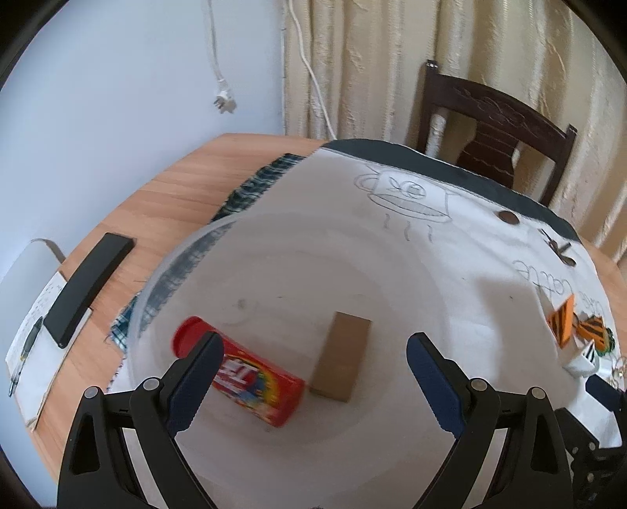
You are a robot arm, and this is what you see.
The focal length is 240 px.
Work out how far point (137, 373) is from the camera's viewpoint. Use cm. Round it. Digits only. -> 13
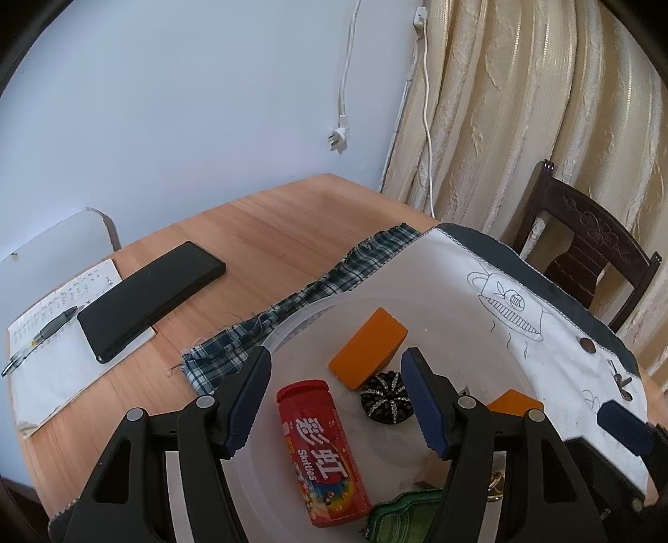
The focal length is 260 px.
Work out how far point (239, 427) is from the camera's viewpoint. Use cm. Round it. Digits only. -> 7
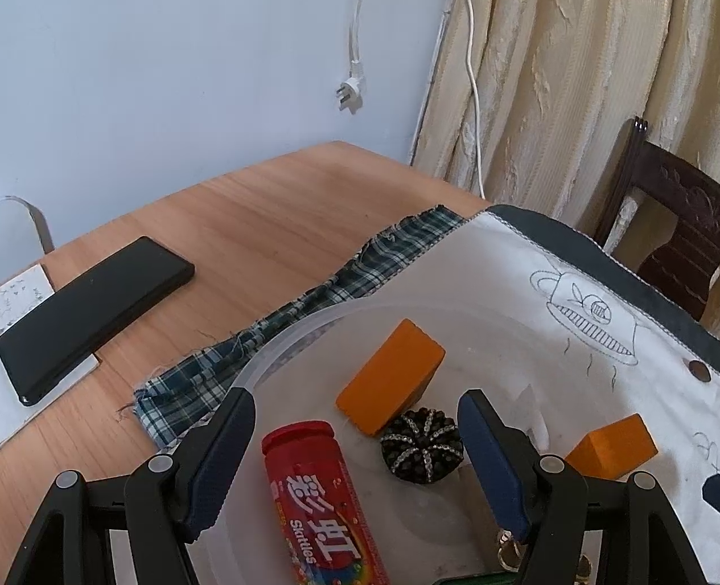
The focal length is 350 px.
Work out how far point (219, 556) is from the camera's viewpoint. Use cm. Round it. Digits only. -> 11
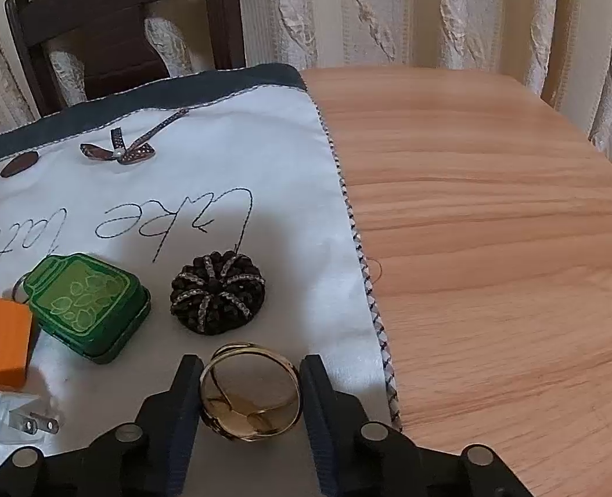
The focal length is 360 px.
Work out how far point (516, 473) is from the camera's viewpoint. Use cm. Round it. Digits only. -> 10
